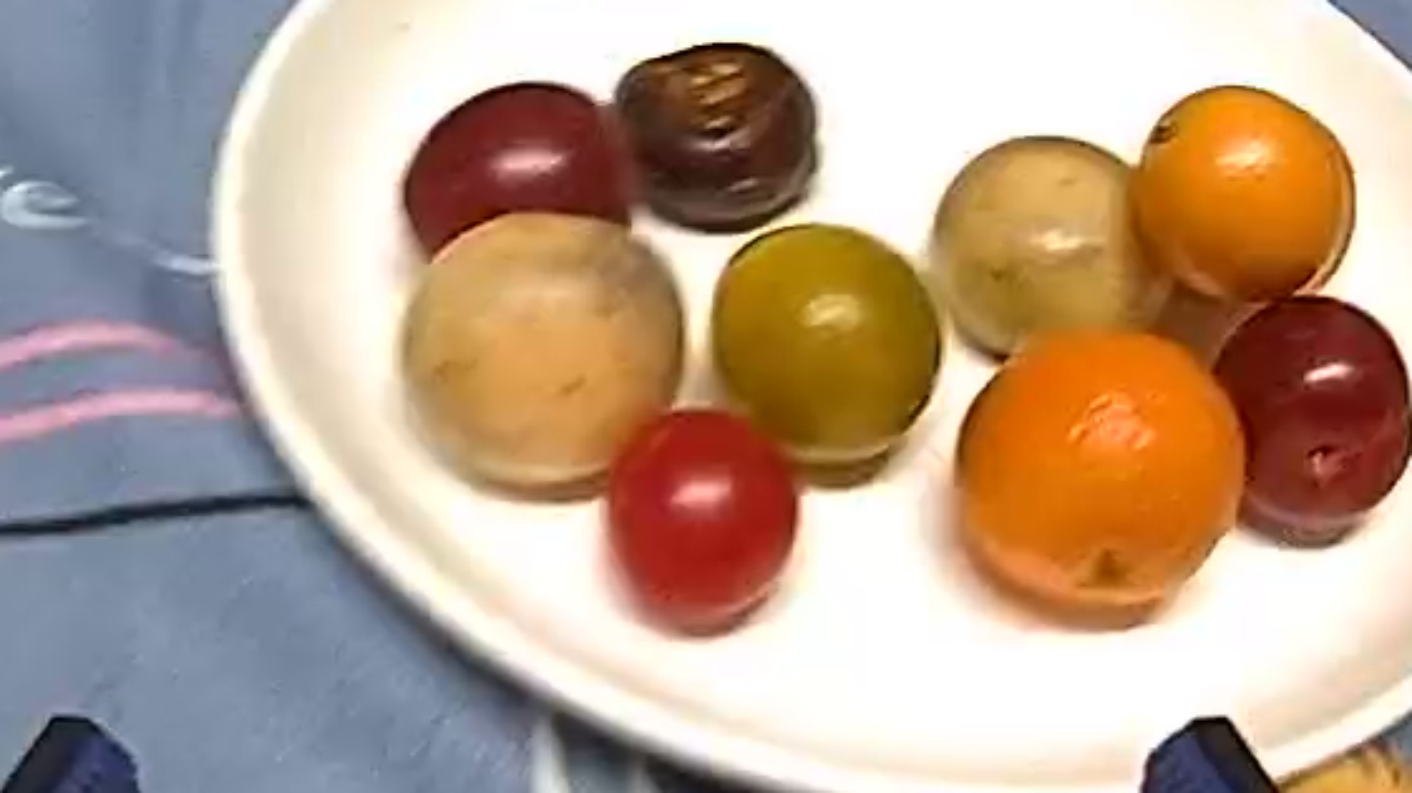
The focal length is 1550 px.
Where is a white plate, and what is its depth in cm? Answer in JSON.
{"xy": [960, 1], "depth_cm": 35.6}
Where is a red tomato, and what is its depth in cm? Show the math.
Position in the image: (695, 502)
Endpoints: (703, 411), (703, 630)
Size in the image = 630 - 411 = 219 px
Actual size: about 3.3 cm
Distance from the camera = focal length * actual size / size in the image = 1550 * 3.3 / 219 = 23.4 cm
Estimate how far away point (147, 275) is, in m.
0.281
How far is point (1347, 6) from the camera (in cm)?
38.6
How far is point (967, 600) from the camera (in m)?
0.248
